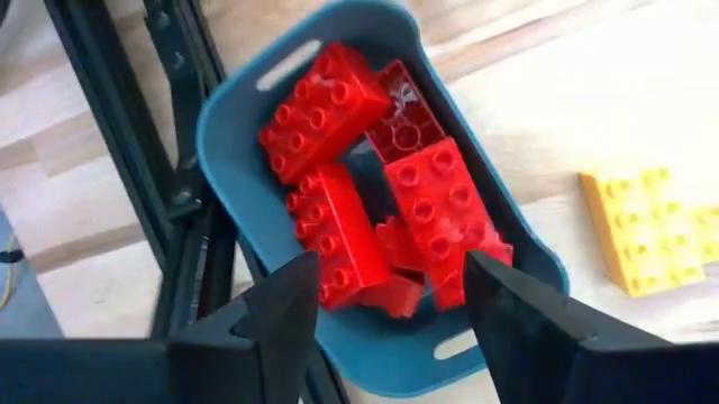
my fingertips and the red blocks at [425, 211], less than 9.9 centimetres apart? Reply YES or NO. YES
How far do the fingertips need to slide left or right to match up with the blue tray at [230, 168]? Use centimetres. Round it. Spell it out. left: seven centimetres
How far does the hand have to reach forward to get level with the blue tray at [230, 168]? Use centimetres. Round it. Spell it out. six centimetres
